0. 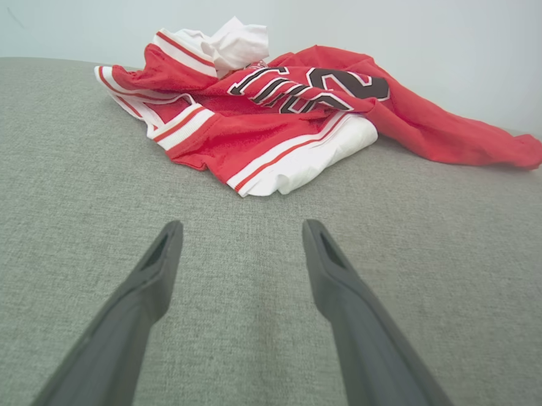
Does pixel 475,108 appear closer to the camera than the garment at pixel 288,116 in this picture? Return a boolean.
False
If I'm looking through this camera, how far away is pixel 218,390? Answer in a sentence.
Relative to the camera, pixel 218,390 sits at a depth of 4.9 inches.
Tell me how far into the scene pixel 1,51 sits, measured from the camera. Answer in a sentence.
Measured from the camera, pixel 1,51 is 18.6 inches away.
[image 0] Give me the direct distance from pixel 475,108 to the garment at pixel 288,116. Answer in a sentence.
The distance of pixel 475,108 from the garment at pixel 288,116 is about 21.6 inches.
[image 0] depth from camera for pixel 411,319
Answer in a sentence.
Pixel 411,319 is at a depth of 6.7 inches.
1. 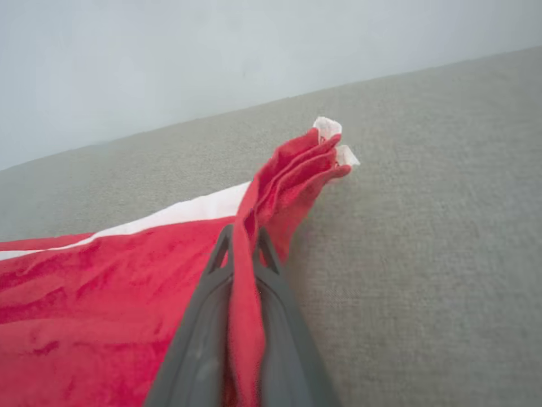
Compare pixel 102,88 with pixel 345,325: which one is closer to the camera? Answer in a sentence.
Of pixel 102,88 and pixel 345,325, the camera is closer to pixel 345,325.
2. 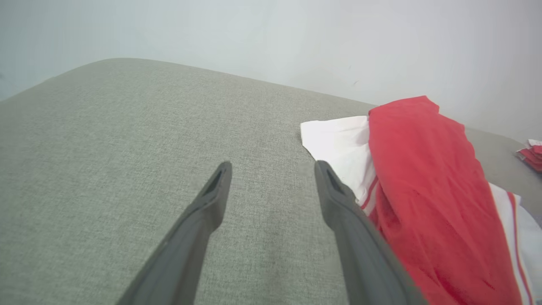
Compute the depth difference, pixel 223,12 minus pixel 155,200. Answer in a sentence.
Relative to the camera, pixel 223,12 is deeper than pixel 155,200 by 12.1 inches.
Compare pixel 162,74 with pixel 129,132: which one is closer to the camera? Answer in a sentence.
Looking at pixel 162,74 and pixel 129,132, what sits nearer the lens is pixel 129,132.
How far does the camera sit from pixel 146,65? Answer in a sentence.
Measured from the camera, pixel 146,65 is 14.3 inches away.
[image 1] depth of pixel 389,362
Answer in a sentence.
The camera sees pixel 389,362 at a depth of 4.4 inches.
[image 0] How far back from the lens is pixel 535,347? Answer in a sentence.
In camera coordinates, pixel 535,347 has a depth of 6.9 inches.
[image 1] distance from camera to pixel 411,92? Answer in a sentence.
Pixel 411,92 appears at a camera distance of 10.1 inches.
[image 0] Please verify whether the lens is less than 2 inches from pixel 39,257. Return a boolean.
False
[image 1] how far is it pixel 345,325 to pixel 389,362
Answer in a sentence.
distance from pixel 345,325 to pixel 389,362 is roughly 0.9 inches
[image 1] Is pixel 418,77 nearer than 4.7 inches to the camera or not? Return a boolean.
False
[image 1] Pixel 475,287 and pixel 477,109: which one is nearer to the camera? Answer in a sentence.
Looking at pixel 475,287 and pixel 477,109, the camera sits closer to pixel 475,287.
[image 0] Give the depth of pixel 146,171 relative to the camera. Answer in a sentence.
Pixel 146,171 lies at roughly 8.2 inches from the camera.
